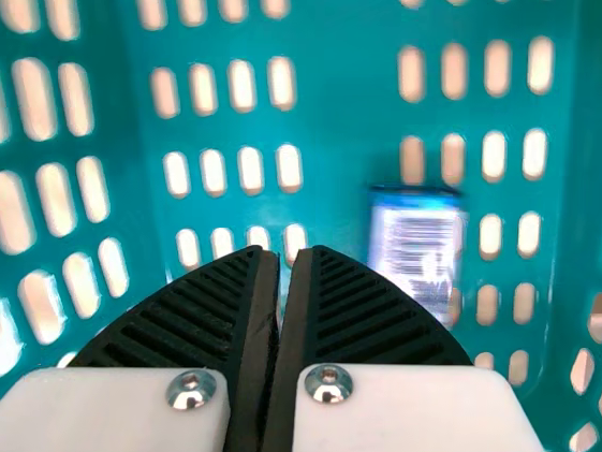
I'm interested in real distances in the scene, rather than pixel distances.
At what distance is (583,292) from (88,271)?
0.679ft

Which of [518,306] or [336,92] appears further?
[518,306]

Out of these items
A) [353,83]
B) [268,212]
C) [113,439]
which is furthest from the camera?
[268,212]

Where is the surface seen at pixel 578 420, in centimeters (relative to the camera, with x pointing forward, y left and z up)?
(18.2, -12.4, -8.7)

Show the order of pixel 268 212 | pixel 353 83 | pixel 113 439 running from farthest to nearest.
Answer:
pixel 268 212
pixel 353 83
pixel 113 439

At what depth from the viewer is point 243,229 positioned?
0.202 meters

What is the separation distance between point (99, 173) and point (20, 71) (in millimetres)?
45

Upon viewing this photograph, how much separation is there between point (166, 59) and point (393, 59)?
3.81 inches

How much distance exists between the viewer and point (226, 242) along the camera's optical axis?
0.205 m

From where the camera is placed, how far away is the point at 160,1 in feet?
0.567

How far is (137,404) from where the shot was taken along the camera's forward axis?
0.212 feet

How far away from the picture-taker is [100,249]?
6.78 inches

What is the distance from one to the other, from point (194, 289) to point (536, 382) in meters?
0.196

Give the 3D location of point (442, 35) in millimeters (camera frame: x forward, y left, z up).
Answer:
(167, -58, 78)

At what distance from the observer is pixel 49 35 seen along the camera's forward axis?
14.7 centimetres

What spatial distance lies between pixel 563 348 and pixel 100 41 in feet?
0.805

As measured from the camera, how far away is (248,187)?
7.70 inches

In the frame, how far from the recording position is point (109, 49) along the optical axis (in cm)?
17.2

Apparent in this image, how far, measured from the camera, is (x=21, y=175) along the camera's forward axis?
13.9 cm

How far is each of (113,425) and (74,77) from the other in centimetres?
14.0

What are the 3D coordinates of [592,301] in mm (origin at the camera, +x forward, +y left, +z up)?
(172, -124, -32)

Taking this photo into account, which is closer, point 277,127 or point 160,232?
point 277,127
